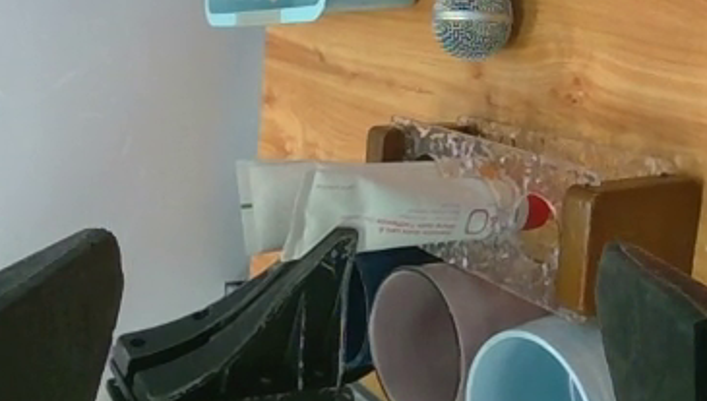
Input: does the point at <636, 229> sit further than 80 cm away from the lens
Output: No
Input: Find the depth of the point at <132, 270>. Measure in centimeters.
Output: 86.0 cm
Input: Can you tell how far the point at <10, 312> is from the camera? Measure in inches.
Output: 4.3 in
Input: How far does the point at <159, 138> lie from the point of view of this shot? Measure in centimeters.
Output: 83.7 cm
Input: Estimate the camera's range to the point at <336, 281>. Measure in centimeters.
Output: 41.3 cm
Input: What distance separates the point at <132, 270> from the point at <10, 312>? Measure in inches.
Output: 30.5 in
